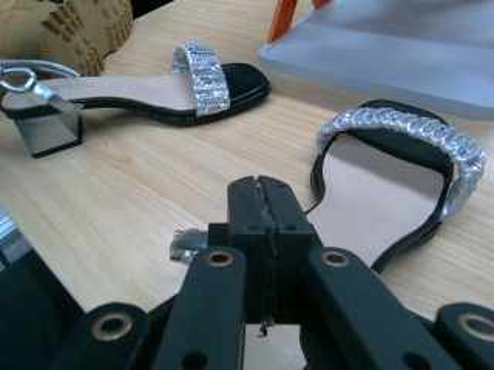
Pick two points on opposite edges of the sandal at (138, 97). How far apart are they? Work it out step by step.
Physical size ≈ 23.6 cm
Edge pixels: (1, 109), (268, 87)
Apparent size = √((268 − 1)² + (109 − 87)²) = 268 px
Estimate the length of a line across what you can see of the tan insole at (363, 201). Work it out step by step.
Physical size ≈ 5.6 cm
Edge pixels: (326, 186), (419, 225)
Apparent size = √((419 − 326)² + (225 − 186)²) = 101 px
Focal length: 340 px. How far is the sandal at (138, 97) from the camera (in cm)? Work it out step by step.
Distance from the camera = focal length × physical size ÷ apparent size = 340 × 23.6 ÷ 268 = 29.9 cm
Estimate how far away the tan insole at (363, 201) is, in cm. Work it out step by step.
Distance from the camera = focal length × physical size ÷ apparent size = 340 × 5.6 ÷ 101 = 18.9 cm
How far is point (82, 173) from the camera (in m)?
0.289
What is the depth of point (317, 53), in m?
0.357
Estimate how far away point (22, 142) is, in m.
0.339
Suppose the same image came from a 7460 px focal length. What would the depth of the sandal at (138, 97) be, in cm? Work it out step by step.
Distance from the camera = focal length × physical size ÷ apparent size = 7460 × 23.6 ÷ 268 = 656.9 cm
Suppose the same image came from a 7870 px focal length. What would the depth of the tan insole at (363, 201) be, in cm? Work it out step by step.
Distance from the camera = focal length × physical size ÷ apparent size = 7870 × 5.6 ÷ 101 = 436.4 cm
